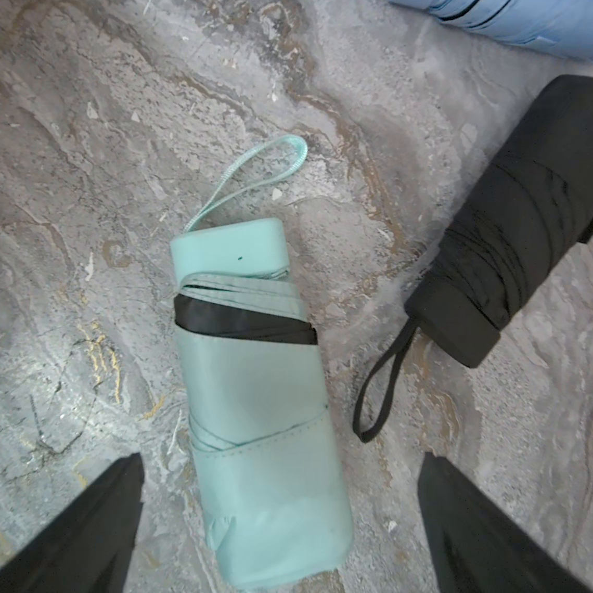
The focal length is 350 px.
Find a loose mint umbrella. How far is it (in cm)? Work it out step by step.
Location: (263, 427)
Edge pixels: (182, 372), (320, 356)
Size in the image = sqrt((320 - 182)^2 + (372 - 356)^2) = 139 px
True size: about 6.3 cm
Distance = focal length * true size / size in the image = 350 * 6.3 / 139 = 15.9 cm
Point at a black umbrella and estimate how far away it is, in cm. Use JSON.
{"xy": [528, 229], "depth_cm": 18.5}
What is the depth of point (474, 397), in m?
0.224
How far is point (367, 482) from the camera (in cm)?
21.1
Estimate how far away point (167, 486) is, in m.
0.185
